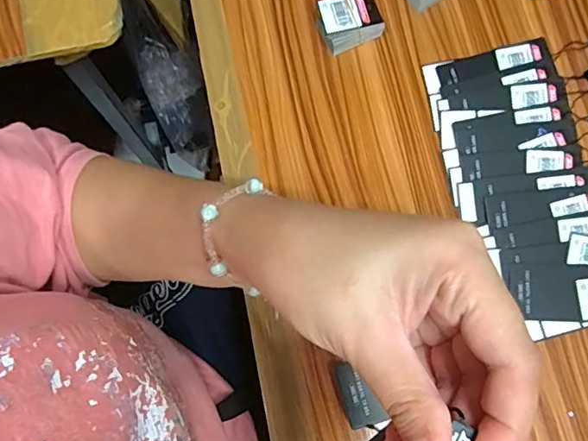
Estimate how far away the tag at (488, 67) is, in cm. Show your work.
Edges: (423, 78), (551, 56)
Actual size ≈ 12.1 cm
Apparent size = sqrt((551 - 423)^2 + (78 - 56)^2) = 130 px
Focal length ≈ 490 px
Depth = focal length * actual size / apparent size = 490 * 12.1 / 130 = 45.6 cm
